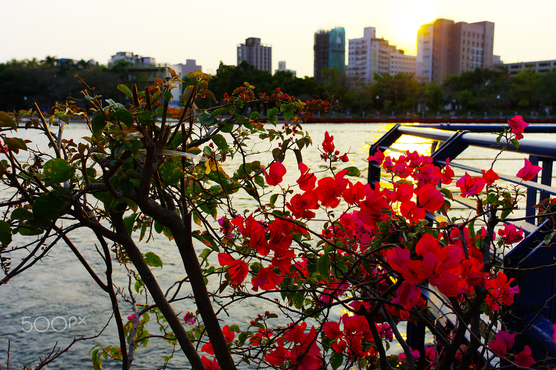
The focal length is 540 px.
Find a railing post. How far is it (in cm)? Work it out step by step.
Location: (532, 193)
Edges: (529, 222), (535, 155)
Apparent span = √((535 − 529)² + (222 − 155)²) = 67 px
Real span ≈ 55.0 cm
Distance from the camera = focal length × real span ÷ apparent span = 540 × 55.0 ÷ 67 = 443.3 cm
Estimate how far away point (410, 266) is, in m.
2.794
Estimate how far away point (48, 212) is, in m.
3.068
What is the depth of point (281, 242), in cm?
315.7
